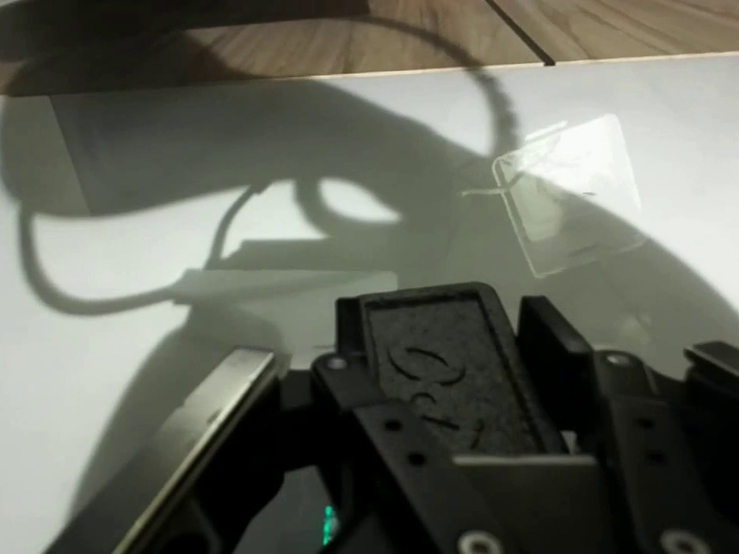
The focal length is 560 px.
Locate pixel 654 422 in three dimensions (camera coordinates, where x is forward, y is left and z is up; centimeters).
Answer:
(9.9, -4.9, -2.5)

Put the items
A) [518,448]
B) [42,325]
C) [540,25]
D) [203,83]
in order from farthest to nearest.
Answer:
1. [540,25]
2. [203,83]
3. [42,325]
4. [518,448]

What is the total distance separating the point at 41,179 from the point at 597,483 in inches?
15.85

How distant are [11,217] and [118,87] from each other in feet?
0.84

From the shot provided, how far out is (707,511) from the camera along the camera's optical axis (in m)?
0.08

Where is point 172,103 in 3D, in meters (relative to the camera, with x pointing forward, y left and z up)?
(0.495, 0.175, 0.154)

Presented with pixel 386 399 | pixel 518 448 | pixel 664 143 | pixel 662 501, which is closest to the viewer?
pixel 662 501

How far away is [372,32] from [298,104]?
237 millimetres

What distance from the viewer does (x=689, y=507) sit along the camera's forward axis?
0.08 m

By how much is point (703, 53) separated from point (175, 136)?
0.47m

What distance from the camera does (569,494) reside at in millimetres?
90

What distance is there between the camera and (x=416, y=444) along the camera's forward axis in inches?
3.60

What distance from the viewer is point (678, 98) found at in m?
0.45

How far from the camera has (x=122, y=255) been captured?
303mm

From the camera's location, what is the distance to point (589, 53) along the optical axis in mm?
530

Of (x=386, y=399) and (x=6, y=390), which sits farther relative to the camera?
(x=6, y=390)

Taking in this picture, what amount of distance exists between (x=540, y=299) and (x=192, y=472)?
0.11 metres

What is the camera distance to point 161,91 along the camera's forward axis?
52.4 centimetres

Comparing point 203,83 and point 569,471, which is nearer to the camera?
point 569,471

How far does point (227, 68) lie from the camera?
1.867 feet

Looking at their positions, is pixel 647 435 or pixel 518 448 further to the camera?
pixel 518 448

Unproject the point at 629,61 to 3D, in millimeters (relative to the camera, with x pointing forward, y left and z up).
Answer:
(517, -232, 193)
